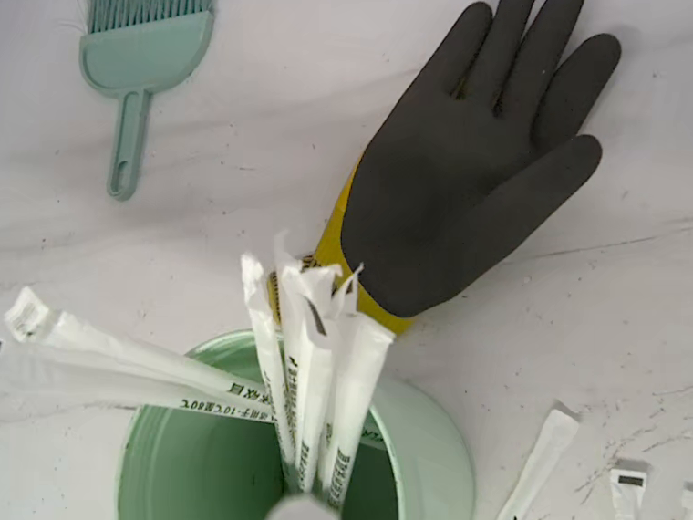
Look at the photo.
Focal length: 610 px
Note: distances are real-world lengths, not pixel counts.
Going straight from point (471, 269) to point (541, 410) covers seventy-five millimetres.
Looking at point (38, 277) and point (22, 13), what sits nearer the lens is point (38, 277).
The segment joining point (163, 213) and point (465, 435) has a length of two hundred forty-four millimetres.
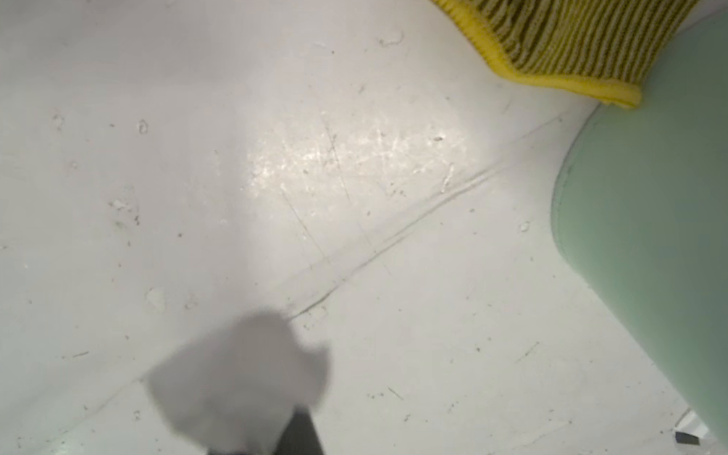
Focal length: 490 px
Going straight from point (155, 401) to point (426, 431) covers one hundred twenty-one millimetres.
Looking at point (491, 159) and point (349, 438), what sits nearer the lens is point (491, 159).
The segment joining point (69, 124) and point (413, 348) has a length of one hundred forty-six millimetres.
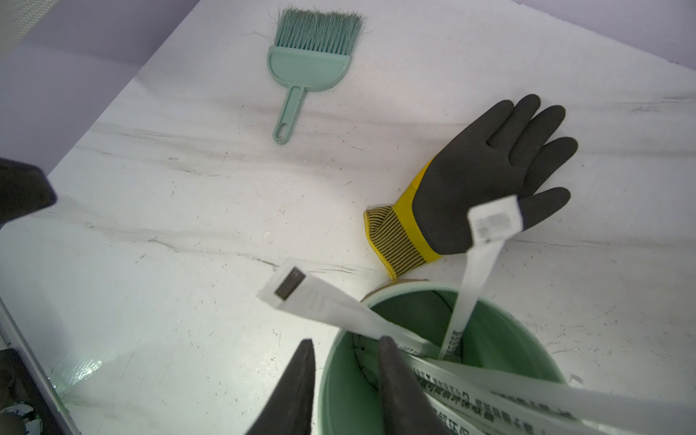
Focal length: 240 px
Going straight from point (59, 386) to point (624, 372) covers five hundred ninety-two millimetres.
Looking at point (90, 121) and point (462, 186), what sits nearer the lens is point (462, 186).
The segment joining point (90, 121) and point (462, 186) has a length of five hundred forty-nine millimetres.
